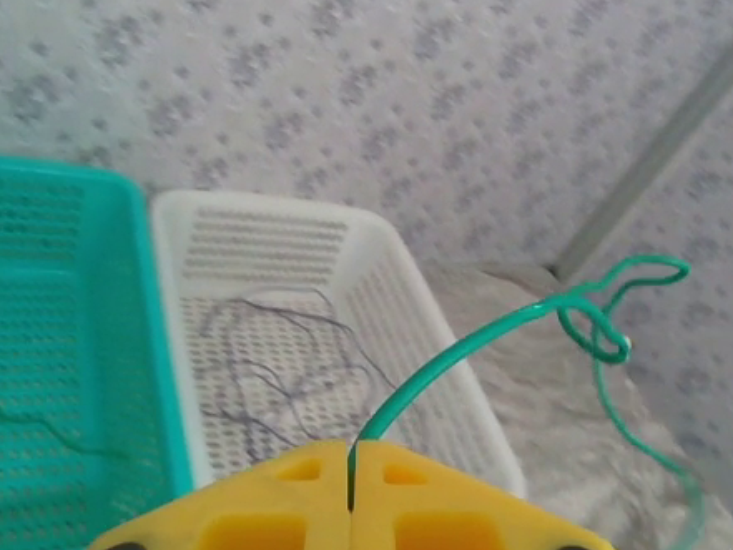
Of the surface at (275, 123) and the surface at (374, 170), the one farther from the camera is the surface at (374, 170).
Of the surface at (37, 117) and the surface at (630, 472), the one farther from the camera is the surface at (630, 472).
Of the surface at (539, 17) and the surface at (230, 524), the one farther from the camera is the surface at (539, 17).
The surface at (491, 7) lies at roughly 63.2 centimetres from the camera.
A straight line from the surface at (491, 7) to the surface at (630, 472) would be 53.0 centimetres long.
